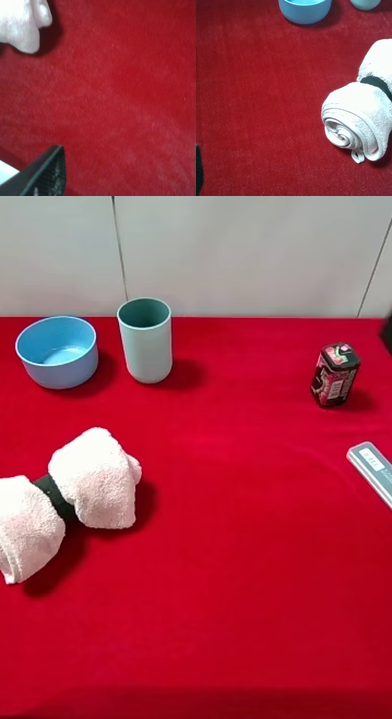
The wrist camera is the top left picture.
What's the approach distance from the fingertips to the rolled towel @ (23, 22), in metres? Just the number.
0.274
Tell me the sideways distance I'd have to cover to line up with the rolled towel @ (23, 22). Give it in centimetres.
left by 15.7
